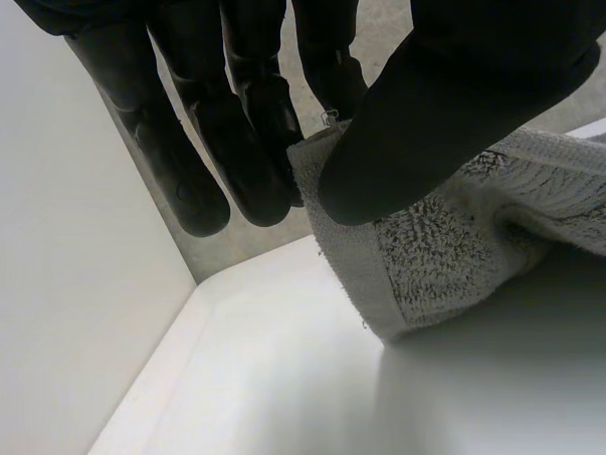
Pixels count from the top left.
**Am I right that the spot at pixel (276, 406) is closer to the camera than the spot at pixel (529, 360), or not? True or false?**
false

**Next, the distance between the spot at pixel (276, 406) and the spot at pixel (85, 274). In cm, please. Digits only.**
26.0

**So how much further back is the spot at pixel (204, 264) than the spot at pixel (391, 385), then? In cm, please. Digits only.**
43.8

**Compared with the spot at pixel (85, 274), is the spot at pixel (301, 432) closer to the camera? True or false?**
true

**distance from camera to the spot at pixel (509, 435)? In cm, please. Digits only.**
17.7

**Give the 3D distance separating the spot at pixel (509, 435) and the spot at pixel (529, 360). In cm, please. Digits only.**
5.1

